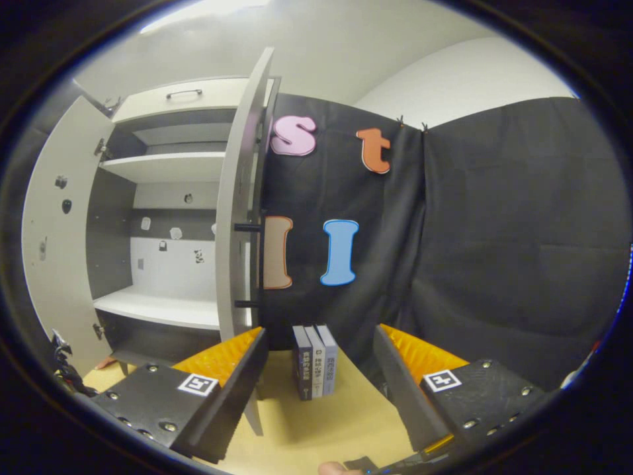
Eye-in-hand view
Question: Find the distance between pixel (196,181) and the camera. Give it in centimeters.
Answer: About 56.4 cm.

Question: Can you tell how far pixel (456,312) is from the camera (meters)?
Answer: Roughly 0.665 m.

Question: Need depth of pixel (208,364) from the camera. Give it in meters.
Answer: 0.083 m, roughly.

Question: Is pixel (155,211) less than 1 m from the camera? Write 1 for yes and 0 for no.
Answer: 1

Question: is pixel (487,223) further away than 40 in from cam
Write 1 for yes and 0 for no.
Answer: 0

